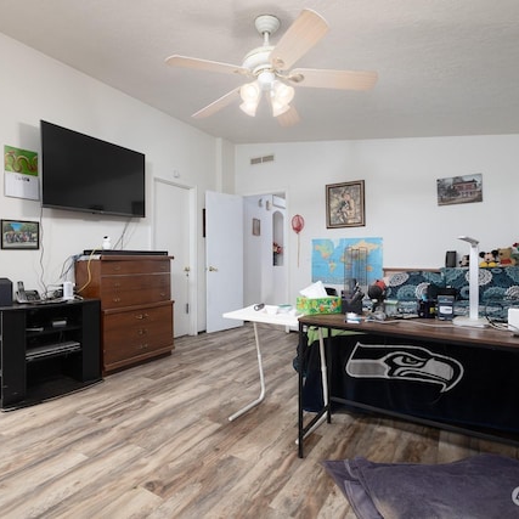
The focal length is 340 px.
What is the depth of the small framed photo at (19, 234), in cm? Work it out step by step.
Edges: (0, 234), (40, 234)
True size ≈ 35.8 cm
Size in the image = 40 - 0 = 40 px
Depth = focal length * true size / size in the image = 340 * 35.8 / 40 = 304.3 cm
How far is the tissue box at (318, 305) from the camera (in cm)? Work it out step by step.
Edges: (296, 305), (341, 305)
True size ≈ 29.9 cm
Size in the image = 341 - 296 = 45 px
Depth = focal length * true size / size in the image = 340 * 29.9 / 45 = 225.9 cm
